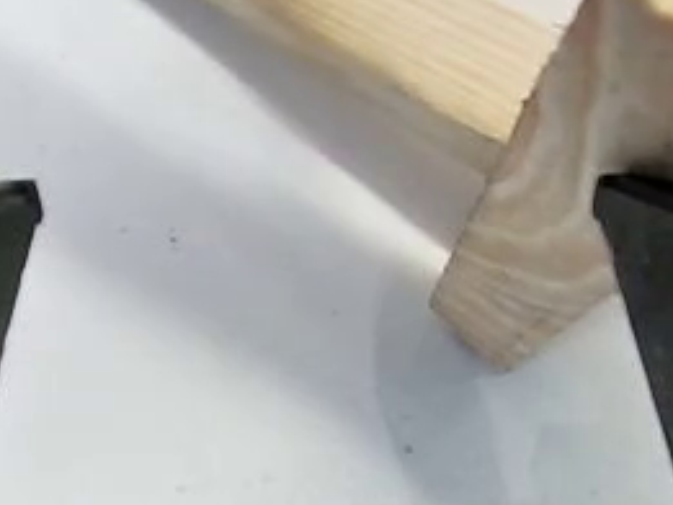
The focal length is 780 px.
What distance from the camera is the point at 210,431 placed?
0.632ft

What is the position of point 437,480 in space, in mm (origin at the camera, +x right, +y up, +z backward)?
(23, -52, -191)

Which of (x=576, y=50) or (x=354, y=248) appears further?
(x=354, y=248)

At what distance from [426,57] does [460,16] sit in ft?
0.065

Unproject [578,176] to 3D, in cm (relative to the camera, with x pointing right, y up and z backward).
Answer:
(3.1, 1.0, -10.2)

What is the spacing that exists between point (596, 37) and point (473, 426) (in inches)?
5.11

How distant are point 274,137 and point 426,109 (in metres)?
0.046

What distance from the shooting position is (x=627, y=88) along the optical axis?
8.4 centimetres

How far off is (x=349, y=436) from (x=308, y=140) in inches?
3.40

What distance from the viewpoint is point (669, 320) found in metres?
0.084

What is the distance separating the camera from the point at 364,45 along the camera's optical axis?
22.4 centimetres

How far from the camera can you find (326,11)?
0.229 meters

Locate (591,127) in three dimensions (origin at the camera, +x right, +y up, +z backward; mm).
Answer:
(30, 15, -94)

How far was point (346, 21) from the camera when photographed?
22.7cm

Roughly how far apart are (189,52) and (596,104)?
0.179m

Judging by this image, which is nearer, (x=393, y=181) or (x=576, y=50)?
(x=576, y=50)

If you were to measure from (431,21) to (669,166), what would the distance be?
0.501 ft

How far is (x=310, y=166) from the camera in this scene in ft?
0.744

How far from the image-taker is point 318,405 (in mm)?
197

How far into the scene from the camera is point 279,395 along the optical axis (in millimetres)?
197
